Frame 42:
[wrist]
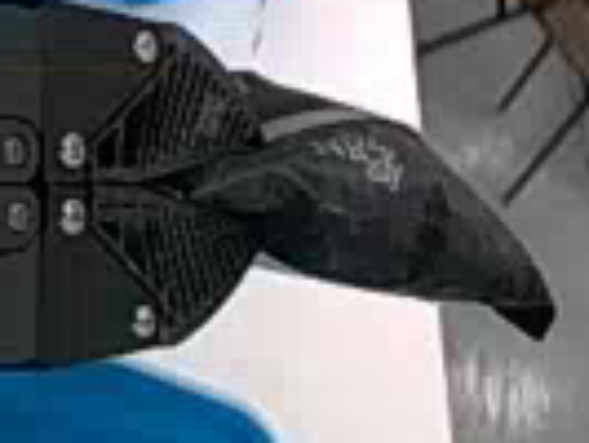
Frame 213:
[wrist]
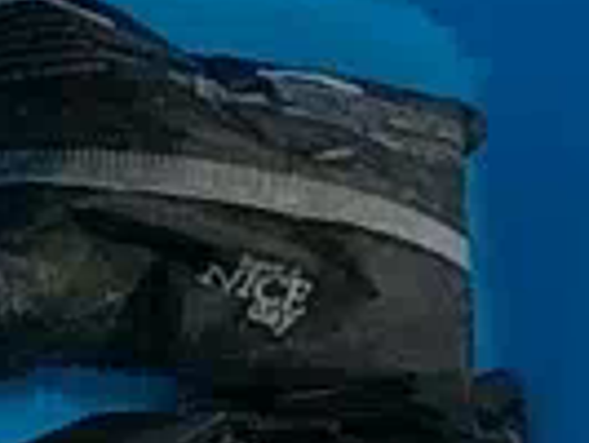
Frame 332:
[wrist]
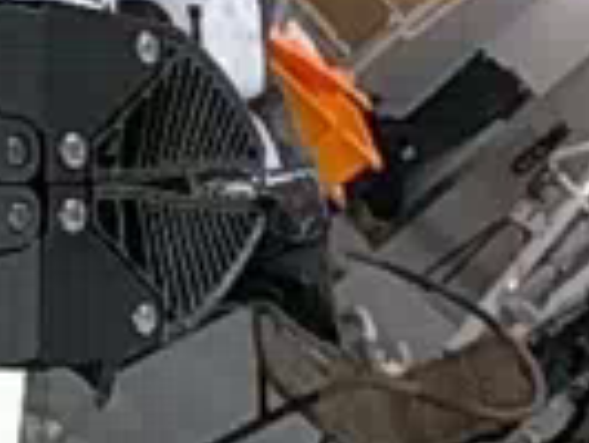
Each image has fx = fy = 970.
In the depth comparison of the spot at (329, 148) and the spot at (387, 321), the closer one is the spot at (329, 148).
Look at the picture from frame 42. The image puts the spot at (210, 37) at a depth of 533 mm.
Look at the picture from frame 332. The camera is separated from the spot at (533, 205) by 3737 mm.
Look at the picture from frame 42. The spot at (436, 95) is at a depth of 2475 mm.
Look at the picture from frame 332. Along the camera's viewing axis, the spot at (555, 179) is 3668 mm out.
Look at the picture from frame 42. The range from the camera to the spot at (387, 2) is 706 mm.
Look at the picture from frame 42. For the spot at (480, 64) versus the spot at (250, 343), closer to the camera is the spot at (250, 343).
